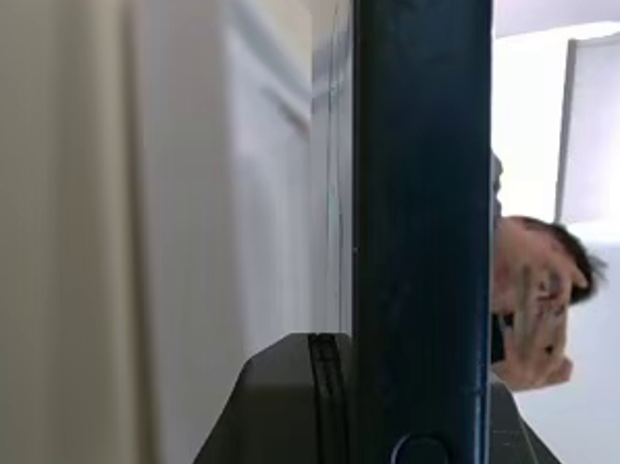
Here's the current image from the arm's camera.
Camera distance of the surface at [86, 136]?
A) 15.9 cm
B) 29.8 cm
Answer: A
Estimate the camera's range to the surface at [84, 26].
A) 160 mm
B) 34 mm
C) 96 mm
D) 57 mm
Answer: A
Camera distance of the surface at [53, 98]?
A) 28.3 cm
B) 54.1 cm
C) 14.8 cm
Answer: C
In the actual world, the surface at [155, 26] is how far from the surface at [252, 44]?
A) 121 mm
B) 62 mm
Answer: B
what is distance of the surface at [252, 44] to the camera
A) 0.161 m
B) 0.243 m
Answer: B
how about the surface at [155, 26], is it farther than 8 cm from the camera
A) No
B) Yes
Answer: B
